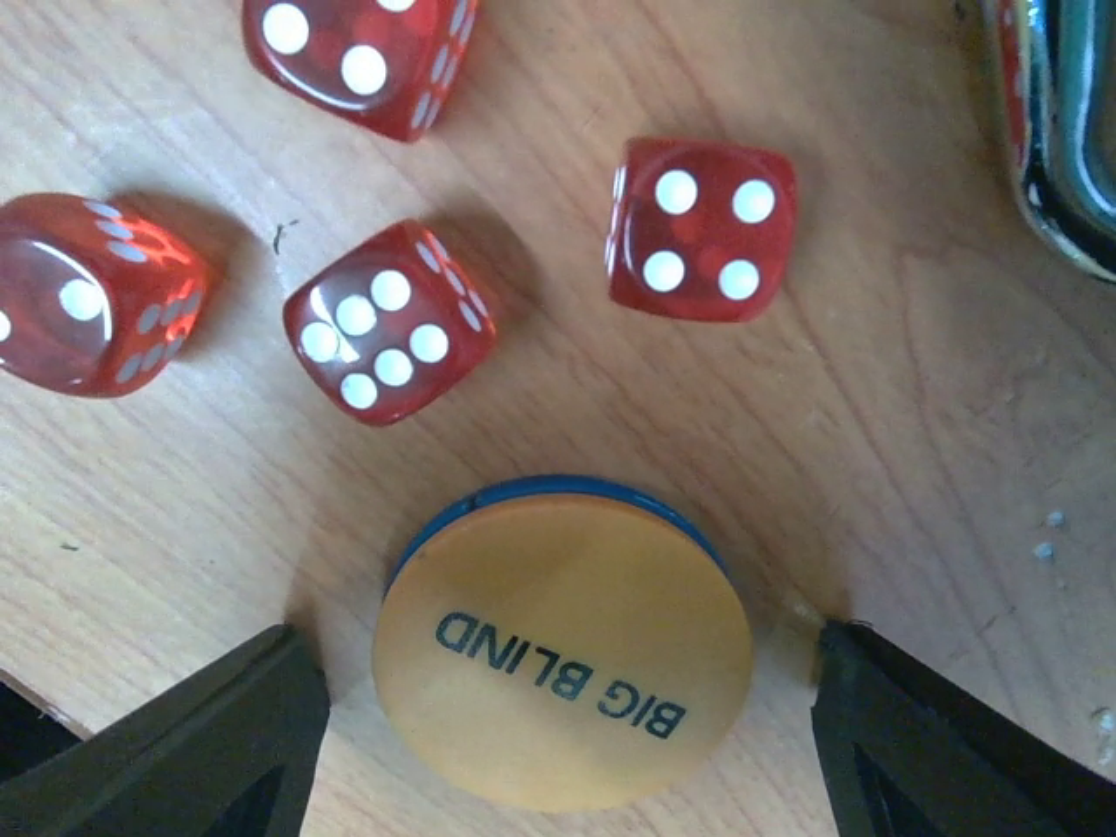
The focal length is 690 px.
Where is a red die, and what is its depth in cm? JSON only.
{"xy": [703, 213], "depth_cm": 6.0}
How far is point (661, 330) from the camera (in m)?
0.08
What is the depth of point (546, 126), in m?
0.07
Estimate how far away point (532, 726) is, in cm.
9.0
